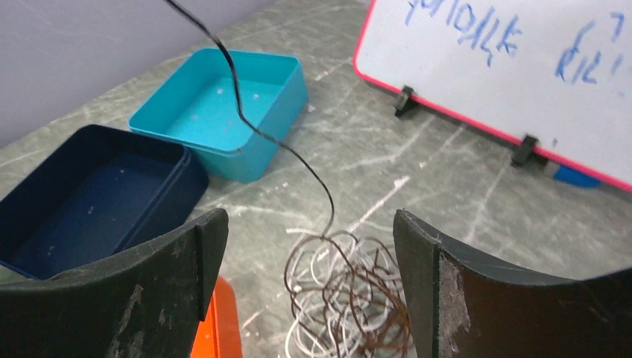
Compared with the fingertips, the dark blue tray at <112, 192> sits off to the side by 10.6 inches to the left.
The camera sees the dark blue tray at <112, 192> at a depth of 16.6 inches.
The horizontal offset in the image from the tool tip to the teal box at <187, 115> is 7.9 inches to the left.
The remaining forward travel before the fingers are even with the teal box at <187, 115> is 12.1 inches.
